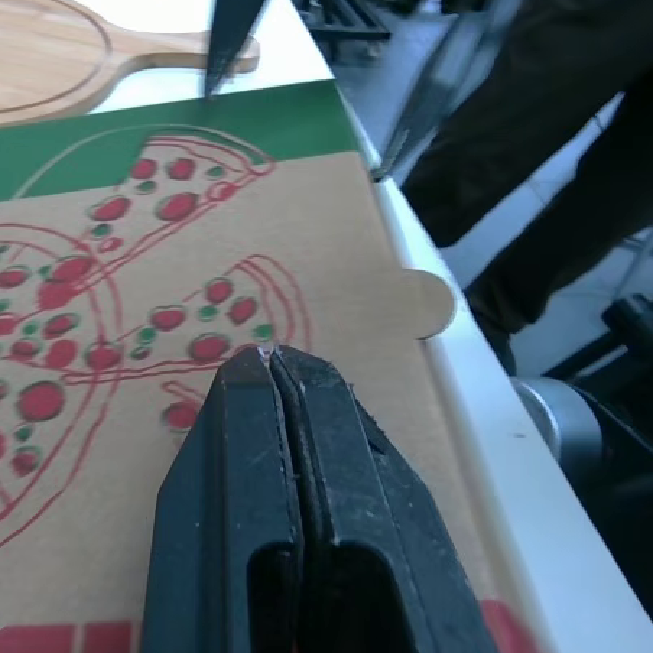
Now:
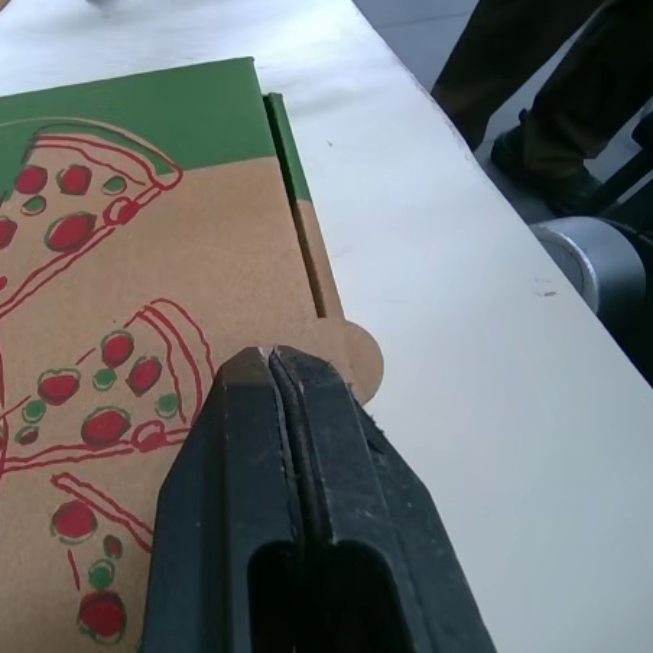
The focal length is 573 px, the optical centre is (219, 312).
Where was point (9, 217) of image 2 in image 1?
[125, 196]
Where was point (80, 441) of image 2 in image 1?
[186, 358]
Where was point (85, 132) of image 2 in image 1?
[190, 134]
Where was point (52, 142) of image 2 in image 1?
[162, 142]
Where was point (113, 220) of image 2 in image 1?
[214, 198]
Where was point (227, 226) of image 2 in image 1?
[314, 202]
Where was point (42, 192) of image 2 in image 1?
[153, 178]
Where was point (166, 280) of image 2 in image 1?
[261, 242]
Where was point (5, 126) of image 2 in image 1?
[121, 130]
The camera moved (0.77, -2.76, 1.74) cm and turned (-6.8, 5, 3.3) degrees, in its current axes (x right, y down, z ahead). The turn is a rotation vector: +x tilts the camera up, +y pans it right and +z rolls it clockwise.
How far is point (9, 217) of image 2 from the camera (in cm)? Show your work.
In image 1: (125, 196)
Lens distortion: small
Without the rotation = (125, 196) rotated by (6.8, -5, -3.3) degrees = (60, 128)
Parallax in y = 128 − 217 = -89 px
Pixels from centre = 128 − 312 = -184 px
Depth = (focal length × move down − pixels from centre × move ahead) / parallax = (573 × (-2.76) − (-184) × 1.74) / (-89) = (-1581.48 − (-320.16)) / (-89) = -1261.32 / (-89) = 14.2 cm
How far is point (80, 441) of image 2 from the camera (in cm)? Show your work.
In image 1: (186, 358)
Lens distortion: small
Without the rotation = (186, 358) rotated by (6.8, -5, -3.3) degrees = (136, 293)
Parallax in y = 293 − 441 = -148 px
Pixels from centre = 293 − 312 = -19 px
Depth = (focal length × move down − pixels from centre × move ahead) / parallax = (573 × (-2.76) − (-19) × 1.74) / (-148) = (-1581.48 − (-33.06)) / (-148) = -1548.42 / (-148) = 10.5 cm
